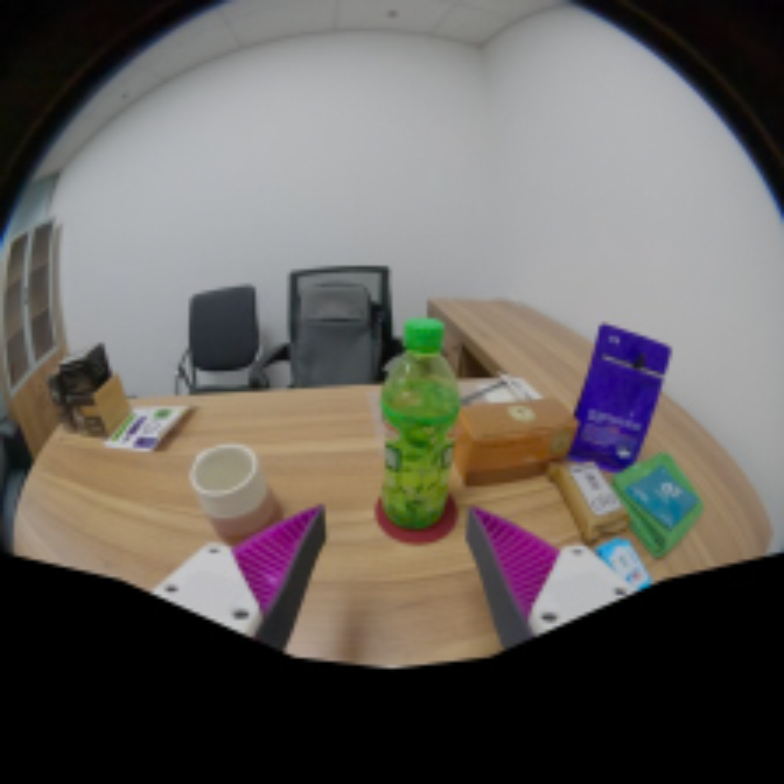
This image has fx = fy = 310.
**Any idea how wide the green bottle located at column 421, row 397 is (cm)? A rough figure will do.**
5 centimetres.

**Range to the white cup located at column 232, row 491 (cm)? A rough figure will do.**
23 centimetres.

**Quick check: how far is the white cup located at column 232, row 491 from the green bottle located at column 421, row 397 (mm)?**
180 millimetres.

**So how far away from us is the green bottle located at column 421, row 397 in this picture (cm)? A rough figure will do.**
22 centimetres.

